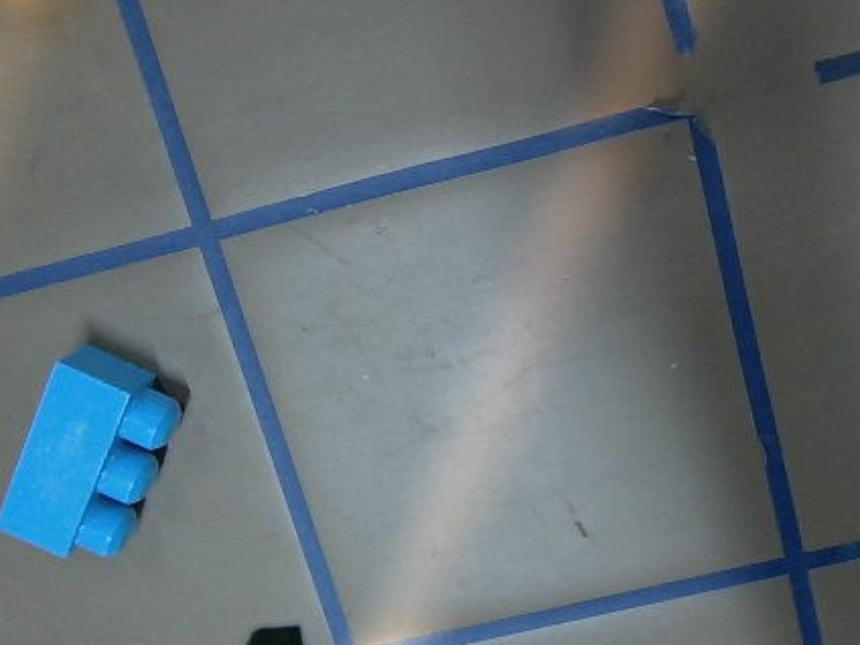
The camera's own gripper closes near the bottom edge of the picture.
Q1. How far must the end effector move forward until its tips are level with the blue block at 88,465? Reply in plain English.
A1. 27.5 cm in the pointing direction.

Q2. Is the blue block at 88,465 right of the gripper or left of it? Reply in plain English.
A2. I'm going with left.

